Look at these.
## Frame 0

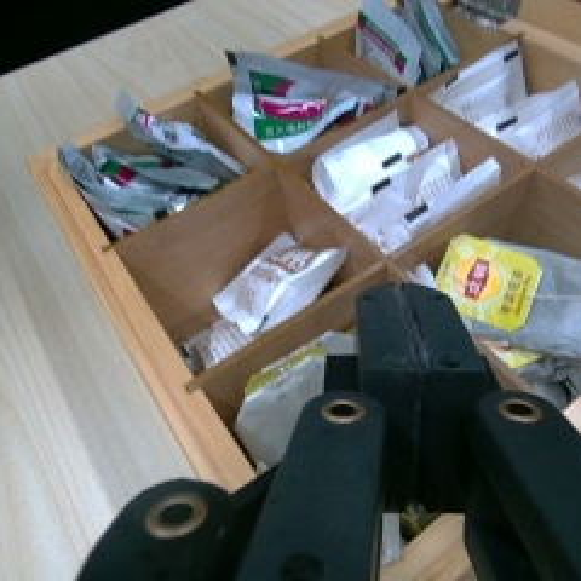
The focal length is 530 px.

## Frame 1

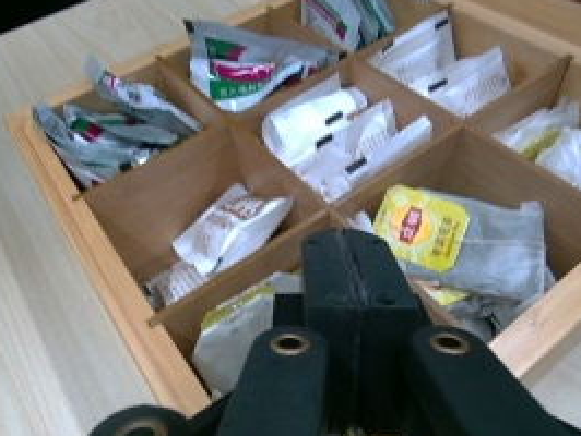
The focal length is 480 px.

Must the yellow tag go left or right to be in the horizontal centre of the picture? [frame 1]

left

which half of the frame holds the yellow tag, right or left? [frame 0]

right

